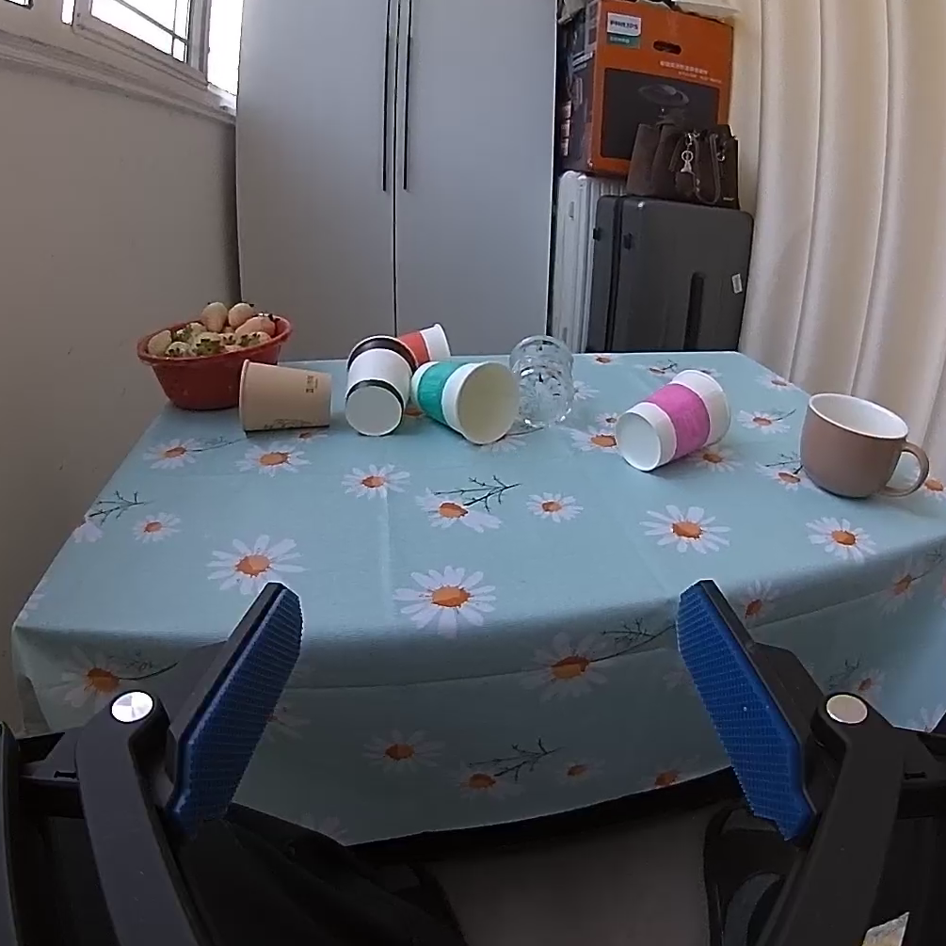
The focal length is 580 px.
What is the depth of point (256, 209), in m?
1.59
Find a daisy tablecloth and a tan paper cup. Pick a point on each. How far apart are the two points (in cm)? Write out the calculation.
Daisy tablecloth: pixel (395, 563), depth ≈ 36.2 cm
Tan paper cup: pixel (283, 394), depth ≈ 51.1 cm
Gap across the image ≈ 17.8 cm
Depth gap = 51.1 − 36.2 = 14.9 cm
Straight-line distance = √(gap across the image² + depth gap²) = √(17.8² + 14.9²) = 23.2 cm
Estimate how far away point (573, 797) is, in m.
0.41
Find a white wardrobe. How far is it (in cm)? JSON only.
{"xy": [395, 91], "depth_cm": 151.2}
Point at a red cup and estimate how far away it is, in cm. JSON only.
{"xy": [426, 344], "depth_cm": 60.8}
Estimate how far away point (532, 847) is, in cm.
53.2
